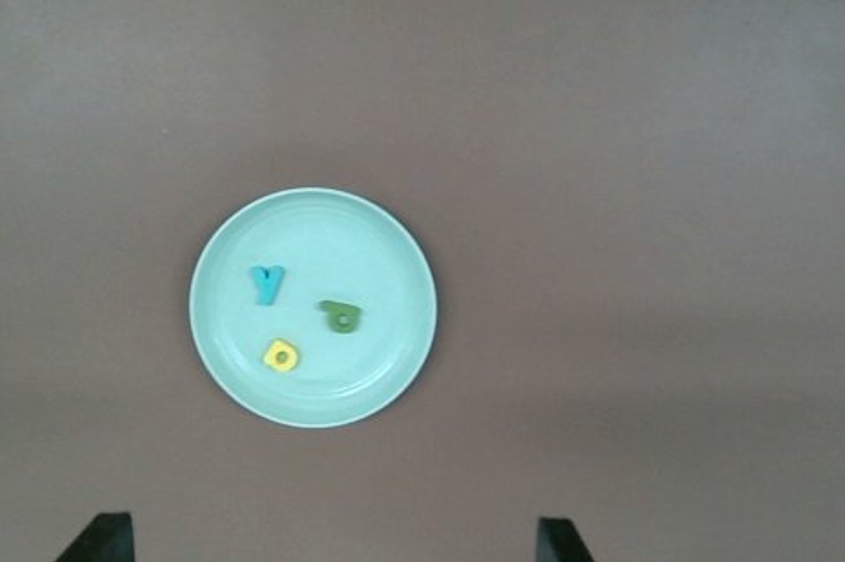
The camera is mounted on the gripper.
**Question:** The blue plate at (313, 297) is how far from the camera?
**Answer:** The camera is 0.572 m from the blue plate at (313, 297).

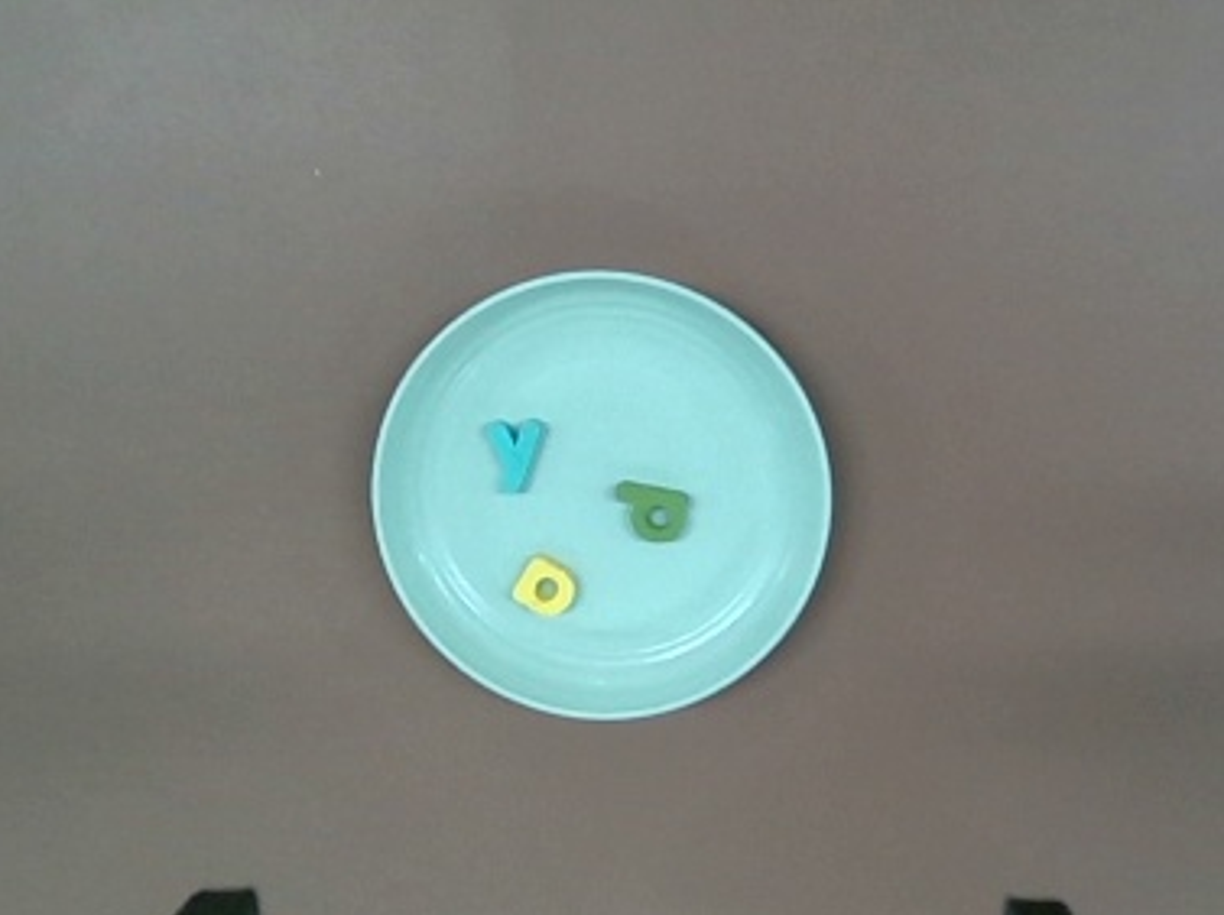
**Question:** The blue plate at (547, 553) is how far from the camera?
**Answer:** The camera is 0.569 m from the blue plate at (547, 553).

